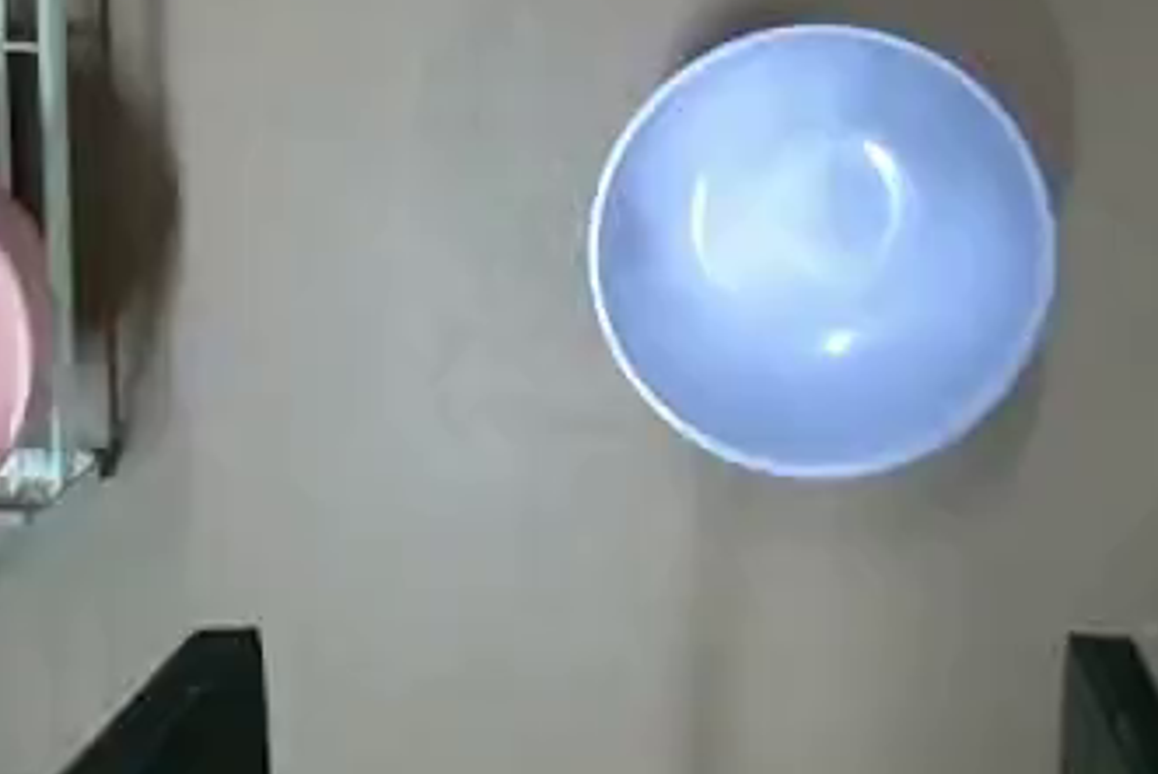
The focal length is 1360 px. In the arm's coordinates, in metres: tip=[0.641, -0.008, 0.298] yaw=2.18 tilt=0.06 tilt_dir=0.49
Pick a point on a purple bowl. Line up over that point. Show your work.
Purple bowl: pixel (827, 253)
Where the gripper would land: (739, 211)
Offset right in the image ~ 0.028 m
Offset up in the image ~ -0.014 m
Image right, in the arm's axes = (cos(yaw), sin(yaw)) = (cos(2.18), sin(2.18)) = (-0.572, 0.820)
Image up, in the arm's axes = (-sin(yaw), cos(yaw)) = (-0.820, -0.572)
Move = offset right * image right + offset up * image up = 0.028 * (-0.572, 0.820) + (-0.014) * (-0.820, -0.572) = (-0.005, 0.031) m
Goal = tip + move = (0.641, -0.008) + (-0.005, 0.031) = (0.636, 0.023) m
Distance to move = sqrt((-0.005)**2 + 0.031**2) = 0.031 m
Lined up before the move (within 0.02 m)? 0.031 >= 0.02, so no
